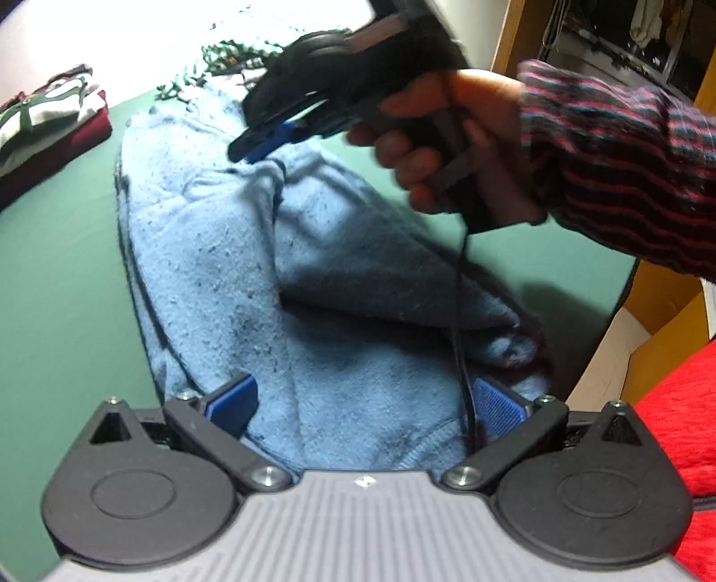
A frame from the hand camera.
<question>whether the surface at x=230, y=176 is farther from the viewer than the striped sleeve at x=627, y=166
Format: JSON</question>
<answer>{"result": true}</answer>
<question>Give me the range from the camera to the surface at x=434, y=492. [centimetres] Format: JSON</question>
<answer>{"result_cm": 5.6}</answer>
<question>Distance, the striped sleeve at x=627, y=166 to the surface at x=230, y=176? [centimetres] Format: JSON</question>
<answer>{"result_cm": 28.6}</answer>
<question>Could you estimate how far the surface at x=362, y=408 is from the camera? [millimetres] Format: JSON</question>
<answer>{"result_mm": 166}</answer>
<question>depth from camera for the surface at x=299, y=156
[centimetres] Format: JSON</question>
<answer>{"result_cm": 27.1}</answer>
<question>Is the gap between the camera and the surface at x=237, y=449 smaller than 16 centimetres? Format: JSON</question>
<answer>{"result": true}</answer>
